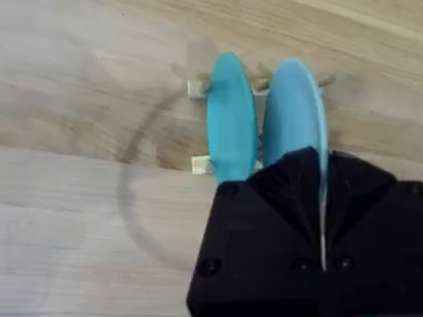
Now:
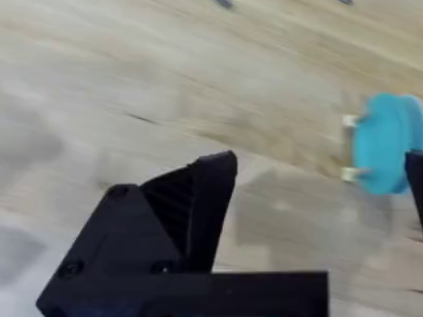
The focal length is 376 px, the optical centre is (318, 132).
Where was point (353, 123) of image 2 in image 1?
[201, 93]
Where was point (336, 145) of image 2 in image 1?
[182, 124]
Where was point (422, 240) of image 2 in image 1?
hidden
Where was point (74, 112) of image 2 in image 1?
out of view
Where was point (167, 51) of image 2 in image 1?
out of view
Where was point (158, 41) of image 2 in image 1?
out of view
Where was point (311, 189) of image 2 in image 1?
[153, 190]
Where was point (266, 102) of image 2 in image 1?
[62, 72]
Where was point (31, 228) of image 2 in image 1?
out of view
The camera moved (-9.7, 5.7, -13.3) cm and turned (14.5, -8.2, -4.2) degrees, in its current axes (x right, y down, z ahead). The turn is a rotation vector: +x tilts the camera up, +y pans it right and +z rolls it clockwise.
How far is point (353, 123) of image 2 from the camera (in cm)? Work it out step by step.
In image 1: (201, 93)
Lens distortion: small
Corrected for the turn = (201, 93) rotated by (-14.5, 8.2, 4.2) degrees = (257, 182)
Parallax in x = 257 - 353 = -96 px
Pixels from centre = 257 - 318 = -61 px
Depth = (focal length * move right - pixels from centre * move ahead) / parallax = (376 * (-9.7) - (-61) * (-13.3)) / (-96) = (-3647.2 - 811.3) / (-96) = -4458.5 / (-96) = 46.4 cm
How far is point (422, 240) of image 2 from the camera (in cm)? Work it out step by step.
In image 1: hidden, so can't triangulate
Depth ≈ 48.1 cm
